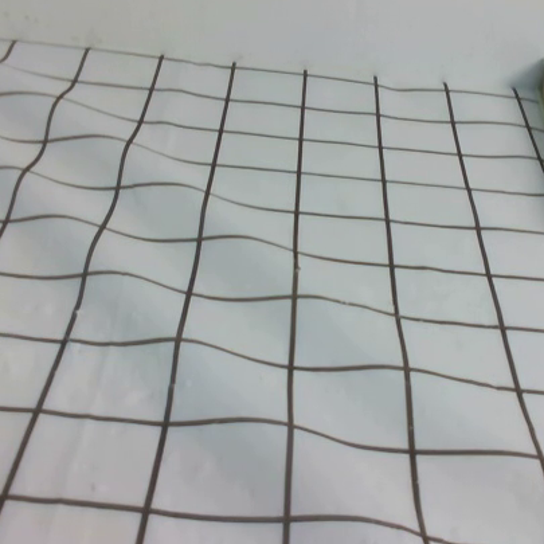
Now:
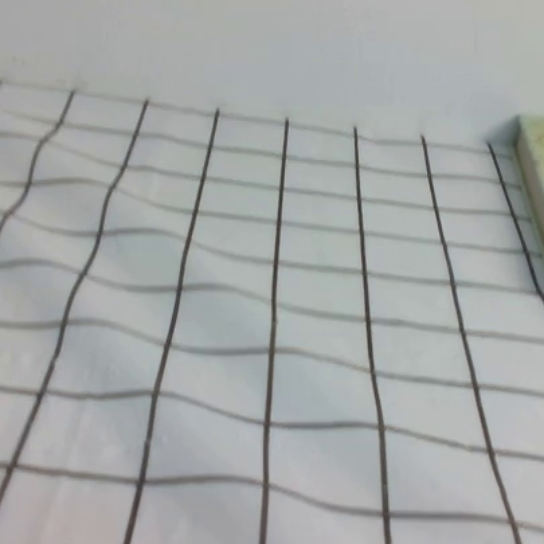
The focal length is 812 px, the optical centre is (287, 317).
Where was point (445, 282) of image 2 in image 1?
[470, 228]
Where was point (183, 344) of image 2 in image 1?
[204, 292]
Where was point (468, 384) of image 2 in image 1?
[495, 326]
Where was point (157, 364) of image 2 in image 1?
[179, 312]
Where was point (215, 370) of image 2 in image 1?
[237, 316]
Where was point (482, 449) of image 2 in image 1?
[510, 388]
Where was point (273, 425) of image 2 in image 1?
[297, 368]
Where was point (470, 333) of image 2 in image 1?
[497, 277]
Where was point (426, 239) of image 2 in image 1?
[450, 186]
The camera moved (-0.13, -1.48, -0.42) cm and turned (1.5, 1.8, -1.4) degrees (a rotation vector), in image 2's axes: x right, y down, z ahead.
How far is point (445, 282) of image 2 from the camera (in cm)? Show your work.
Match in image 1: (470, 228)
Lens distortion: small
With the camera's turn undone = (470, 228) rotated by (-1.5, -1.8, 1.4) degrees = (445, 254)
Parallax in y = 254 − 282 = -28 px
Pixels from centre = 254 − 317 = -63 px
Depth = (focal length × move down − pixels from centre × move ahead) / parallax = (812 × (-1.48) − (-63) × (-0.42)) / (-28) = (-1201.76 − 26.46) / (-28) = -1228.22 / (-28) = 43.9 cm
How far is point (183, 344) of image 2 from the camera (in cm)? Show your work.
Match in image 1: (204, 292)
Lens distortion: small
With the camera's turn undone = (204, 292) rotated by (-1.5, -1.8, 1.4) degrees = (179, 311)
Parallax in y = 311 − 344 = -33 px
Pixels from centre = 311 − 317 = -6 px
Depth = (focal length × move down − pixels from centre × move ahead) / parallax = (812 × (-1.48) − (-6) × (-0.42)) / (-33) = (-1201.76 − 2.52) / (-33) = -1204.28 / (-33) = 36.5 cm
